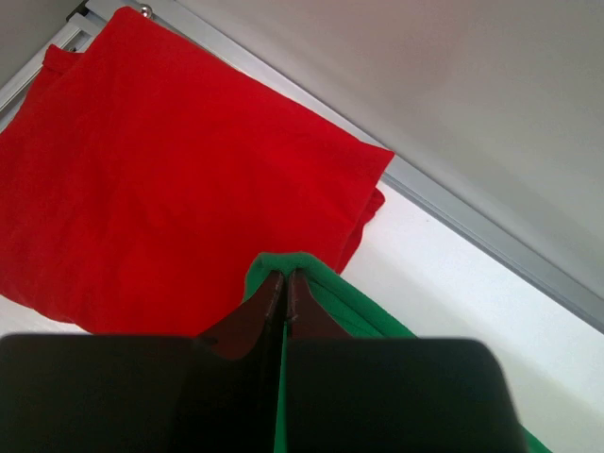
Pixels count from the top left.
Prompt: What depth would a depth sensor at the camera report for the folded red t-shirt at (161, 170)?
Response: 22.6 cm

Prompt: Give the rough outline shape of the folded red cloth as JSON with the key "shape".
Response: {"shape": "rectangular"}

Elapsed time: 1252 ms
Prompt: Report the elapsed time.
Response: 1252 ms

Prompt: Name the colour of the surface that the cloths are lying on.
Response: White

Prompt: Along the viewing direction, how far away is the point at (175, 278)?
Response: 21.3 cm

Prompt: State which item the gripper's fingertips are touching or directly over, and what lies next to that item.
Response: The gripper's fingertips are at the edge of the green cloth, which lies next to the red cloth.

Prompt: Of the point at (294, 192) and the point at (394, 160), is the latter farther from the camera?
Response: Yes

